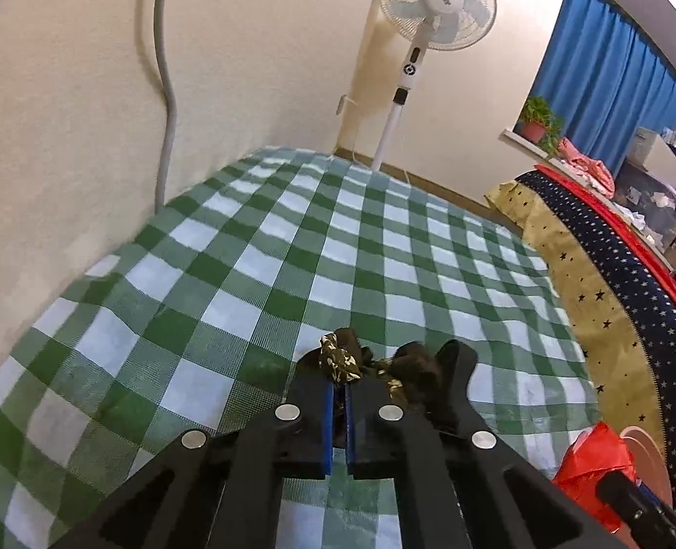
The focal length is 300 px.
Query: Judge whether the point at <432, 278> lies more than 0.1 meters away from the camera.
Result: Yes.
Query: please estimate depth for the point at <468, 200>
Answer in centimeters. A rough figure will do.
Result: 144 centimeters.
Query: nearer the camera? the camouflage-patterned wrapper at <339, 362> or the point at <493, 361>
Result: The camouflage-patterned wrapper at <339, 362>.
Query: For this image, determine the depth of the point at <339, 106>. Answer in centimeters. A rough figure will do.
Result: 103 centimeters.
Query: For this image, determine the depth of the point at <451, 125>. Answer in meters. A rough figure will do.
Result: 1.23 meters.
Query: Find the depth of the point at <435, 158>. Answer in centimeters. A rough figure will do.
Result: 135 centimeters.
